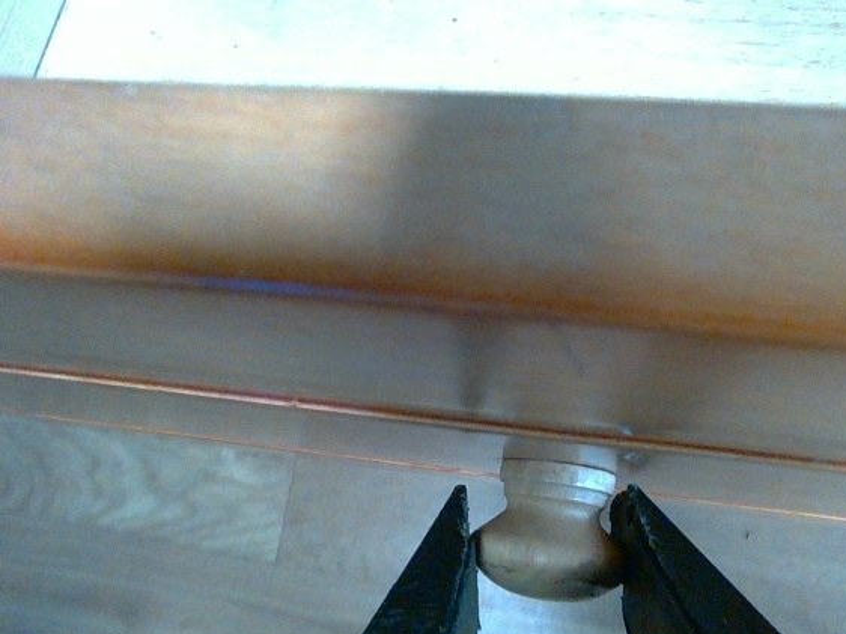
The round knob located at (547,548) has a width of 0.7 inches.
The photo places the round knob located at (547,548) at a depth of 3.4 inches.
